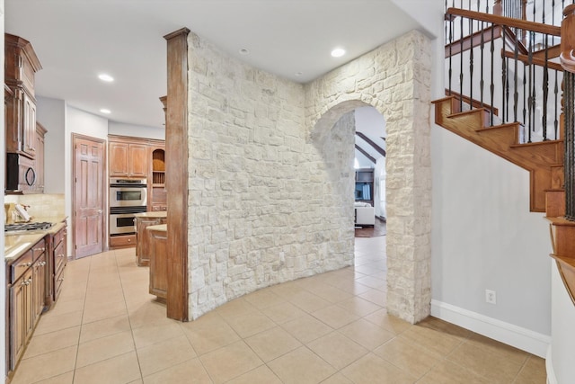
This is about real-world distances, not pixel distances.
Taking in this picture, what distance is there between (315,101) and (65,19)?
2.87m

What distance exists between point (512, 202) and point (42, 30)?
15.4ft

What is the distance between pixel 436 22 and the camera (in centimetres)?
280

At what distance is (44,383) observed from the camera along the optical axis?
6.19 feet

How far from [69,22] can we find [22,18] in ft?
1.25

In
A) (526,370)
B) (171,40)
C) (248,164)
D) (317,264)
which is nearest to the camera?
(526,370)

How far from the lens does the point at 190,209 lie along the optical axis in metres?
2.73

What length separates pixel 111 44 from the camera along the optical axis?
2.99 meters

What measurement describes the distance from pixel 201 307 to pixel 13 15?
128 inches

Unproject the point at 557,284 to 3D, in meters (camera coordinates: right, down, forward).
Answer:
(1.55, 0.53, 1.56)

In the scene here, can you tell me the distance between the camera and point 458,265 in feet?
8.62

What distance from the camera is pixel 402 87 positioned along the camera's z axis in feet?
9.10

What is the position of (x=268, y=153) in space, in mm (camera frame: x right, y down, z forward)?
(-261, -522, 3658)

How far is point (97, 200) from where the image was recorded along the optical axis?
18.2 ft

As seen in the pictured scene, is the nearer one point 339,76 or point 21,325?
point 21,325

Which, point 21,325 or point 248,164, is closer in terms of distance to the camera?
point 21,325

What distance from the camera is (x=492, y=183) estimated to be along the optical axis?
7.84ft

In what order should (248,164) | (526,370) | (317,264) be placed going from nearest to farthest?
(526,370) < (248,164) < (317,264)

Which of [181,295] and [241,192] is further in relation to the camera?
[241,192]

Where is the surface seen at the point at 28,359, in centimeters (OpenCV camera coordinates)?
(-206, 133, 215)

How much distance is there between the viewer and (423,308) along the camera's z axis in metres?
2.76

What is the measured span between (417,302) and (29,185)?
4326 millimetres

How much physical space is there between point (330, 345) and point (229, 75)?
9.88ft
